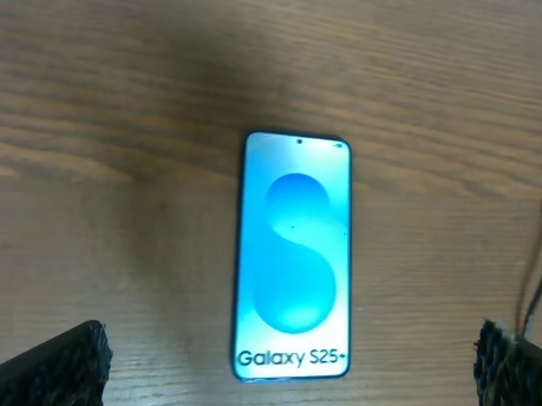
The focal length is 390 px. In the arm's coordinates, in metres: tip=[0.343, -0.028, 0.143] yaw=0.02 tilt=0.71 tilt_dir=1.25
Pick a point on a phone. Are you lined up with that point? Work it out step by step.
Phone: at (291, 336)
Where the gripper would land if lowered vertically: (233, 314)
Gap right in the image ≈ 0.036 m
Gap up in the image ≈ -0.014 m
Image right, in the arm's axes = (cos(yaw), sin(yaw)) = (cos(0.02), sin(0.02)) = (1.000, 0.020)
Image up, in the arm's axes = (-sin(yaw), cos(yaw)) = (-0.020, 1.000)
Move = gap right × image right + gap up × image up = 0.036 × (1.000, 0.020) + (-0.014) × (-0.020, 1.000) = (0.036, -0.013) m
Goal = tip + move = (0.343, -0.028) + (0.036, -0.013) = (0.379, -0.041) m
Length of the move = √(0.036² + (-0.013)²) = 0.038 m
Lined up (within 0.02 m)? 0.038 ≥ 0.02, so no
